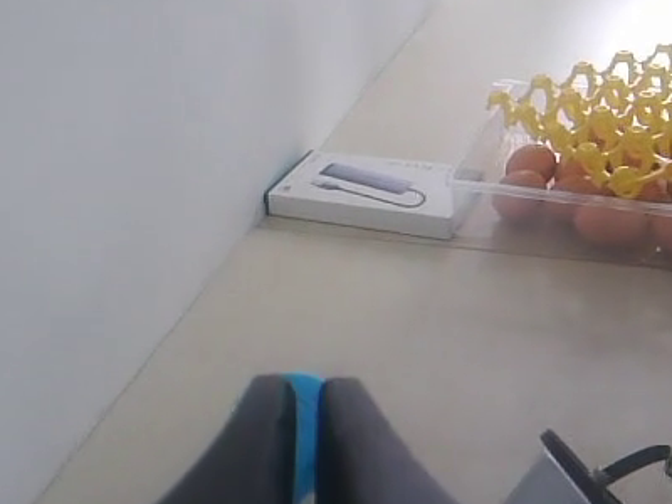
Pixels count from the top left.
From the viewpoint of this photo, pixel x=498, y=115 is 37.7 inches away.
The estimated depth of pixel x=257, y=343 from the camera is 27.7 inches.
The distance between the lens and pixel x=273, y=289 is 30.4 inches.
